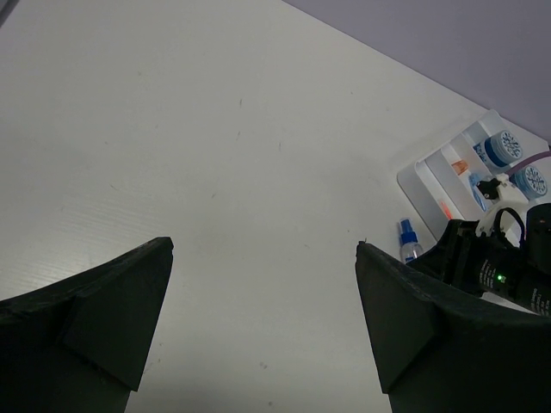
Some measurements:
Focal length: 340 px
Seen from the camera, the point at (207,64) lies at a depth of 49.6 cm.
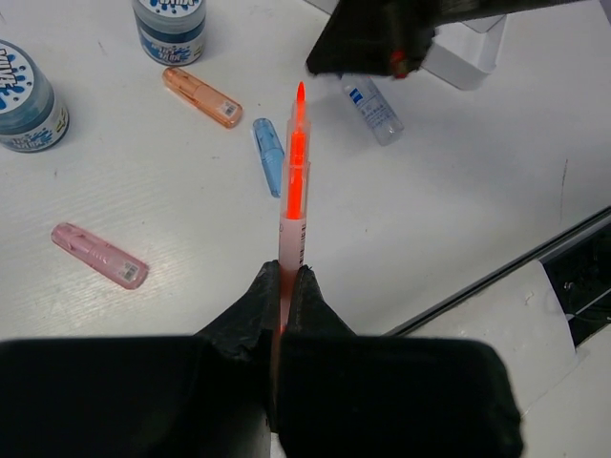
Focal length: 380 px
Seen from the camera, the point at (162,271) lies at a depth of 34.8 cm.
